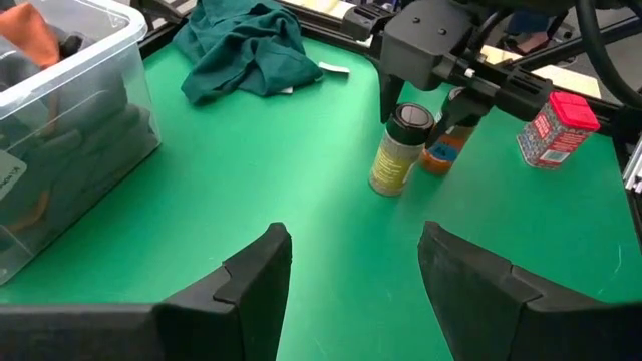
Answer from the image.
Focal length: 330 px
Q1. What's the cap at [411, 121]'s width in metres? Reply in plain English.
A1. My estimate is 0.040 m.

